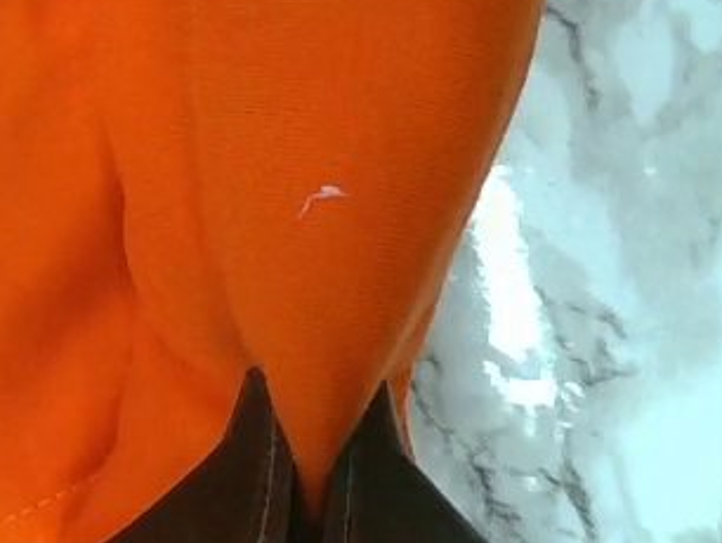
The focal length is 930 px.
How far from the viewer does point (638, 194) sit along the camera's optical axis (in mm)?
206

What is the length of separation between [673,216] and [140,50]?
4.81 inches

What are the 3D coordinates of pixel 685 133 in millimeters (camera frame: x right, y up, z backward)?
(72, 31, -206)

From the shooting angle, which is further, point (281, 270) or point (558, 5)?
point (558, 5)

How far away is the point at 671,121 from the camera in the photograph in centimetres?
20.5

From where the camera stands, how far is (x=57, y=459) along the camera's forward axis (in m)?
0.18

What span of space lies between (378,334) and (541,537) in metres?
0.12

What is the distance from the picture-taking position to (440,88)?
109 millimetres

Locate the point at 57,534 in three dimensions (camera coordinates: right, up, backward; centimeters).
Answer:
(-6.1, -5.2, -18.4)

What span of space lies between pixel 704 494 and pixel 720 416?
19mm

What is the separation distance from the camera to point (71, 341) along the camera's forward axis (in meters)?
0.18

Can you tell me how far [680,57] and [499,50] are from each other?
109 mm

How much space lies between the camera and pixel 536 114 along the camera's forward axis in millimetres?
200

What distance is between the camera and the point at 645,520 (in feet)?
0.71

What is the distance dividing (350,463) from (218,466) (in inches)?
0.58

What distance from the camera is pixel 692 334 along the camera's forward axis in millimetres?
213

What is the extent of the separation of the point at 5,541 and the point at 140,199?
0.255 ft

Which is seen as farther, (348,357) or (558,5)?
(558,5)

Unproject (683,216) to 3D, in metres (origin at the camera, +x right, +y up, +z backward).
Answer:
(0.073, 0.013, -0.208)

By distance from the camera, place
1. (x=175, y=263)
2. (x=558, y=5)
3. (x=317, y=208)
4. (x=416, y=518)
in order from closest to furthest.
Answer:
(x=416, y=518), (x=317, y=208), (x=175, y=263), (x=558, y=5)

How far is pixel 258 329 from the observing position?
116mm

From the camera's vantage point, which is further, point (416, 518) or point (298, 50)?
point (298, 50)

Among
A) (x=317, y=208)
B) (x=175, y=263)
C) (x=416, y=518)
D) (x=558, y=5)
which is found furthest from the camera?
(x=558, y=5)
